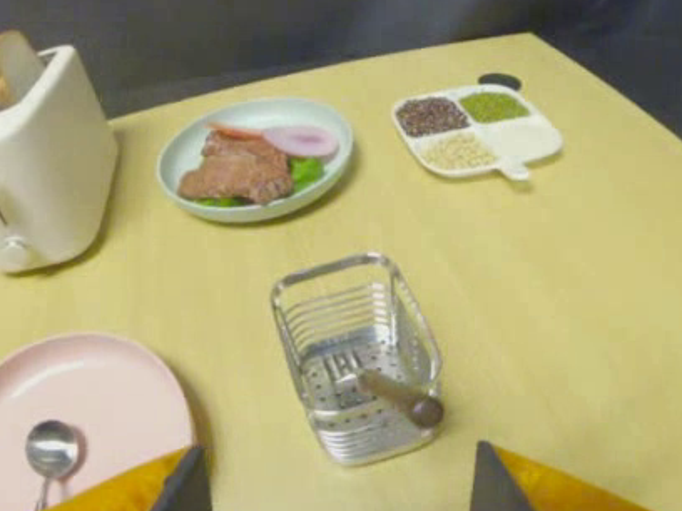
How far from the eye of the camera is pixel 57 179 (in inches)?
17.23

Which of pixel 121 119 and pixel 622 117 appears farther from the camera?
pixel 121 119

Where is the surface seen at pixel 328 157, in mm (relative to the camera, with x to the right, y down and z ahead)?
(-13, -113, 543)

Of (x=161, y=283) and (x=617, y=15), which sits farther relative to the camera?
(x=617, y=15)

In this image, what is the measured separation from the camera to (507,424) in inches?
12.91

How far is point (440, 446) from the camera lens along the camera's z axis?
324mm

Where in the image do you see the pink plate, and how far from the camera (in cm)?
(71, 406), 36.5 cm

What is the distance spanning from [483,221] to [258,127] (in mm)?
290

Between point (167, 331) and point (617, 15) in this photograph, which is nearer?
point (167, 331)

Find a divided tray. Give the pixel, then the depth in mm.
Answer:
(475,129), 549 mm

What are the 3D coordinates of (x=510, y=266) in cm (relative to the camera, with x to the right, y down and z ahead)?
(13.7, 1.0, 42.9)

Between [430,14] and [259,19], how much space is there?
0.836 ft

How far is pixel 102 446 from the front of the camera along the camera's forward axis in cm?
34.0

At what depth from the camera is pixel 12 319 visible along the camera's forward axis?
44.3cm

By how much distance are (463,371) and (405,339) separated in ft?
0.189

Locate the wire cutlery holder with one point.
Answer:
(355, 356)

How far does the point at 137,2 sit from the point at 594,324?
715mm

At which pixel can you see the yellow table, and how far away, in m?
(642, 323), 0.370 m

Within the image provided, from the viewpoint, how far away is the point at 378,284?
33.9cm

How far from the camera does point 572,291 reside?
0.403 m

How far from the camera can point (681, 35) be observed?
729 millimetres
